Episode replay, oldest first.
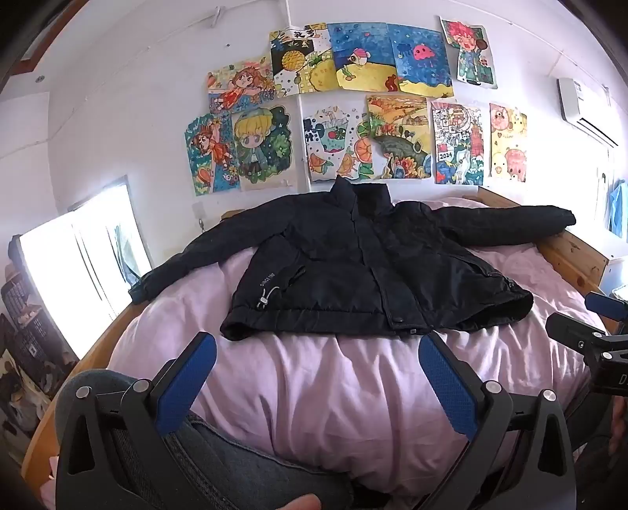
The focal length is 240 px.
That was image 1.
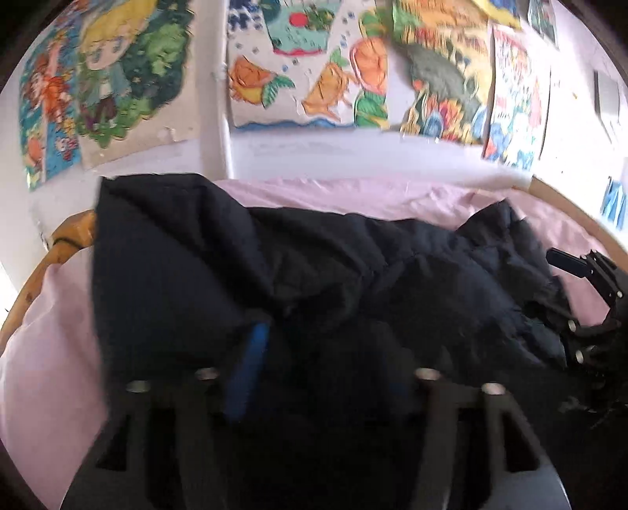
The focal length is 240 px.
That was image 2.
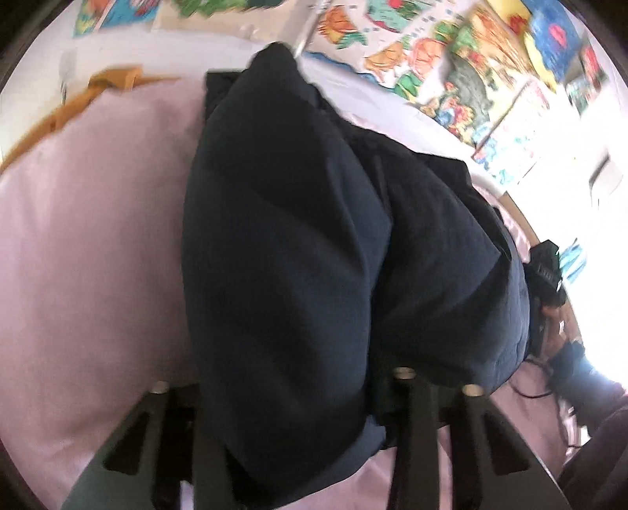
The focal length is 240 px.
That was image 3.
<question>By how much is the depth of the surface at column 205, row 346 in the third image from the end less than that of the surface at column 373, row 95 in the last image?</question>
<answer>12.8in</answer>
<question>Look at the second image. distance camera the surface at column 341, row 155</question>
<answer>15.4in</answer>
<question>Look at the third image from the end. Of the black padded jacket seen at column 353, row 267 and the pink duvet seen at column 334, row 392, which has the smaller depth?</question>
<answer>the pink duvet</answer>
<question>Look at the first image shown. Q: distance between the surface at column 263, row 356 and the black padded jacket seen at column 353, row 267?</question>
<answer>8.8in</answer>
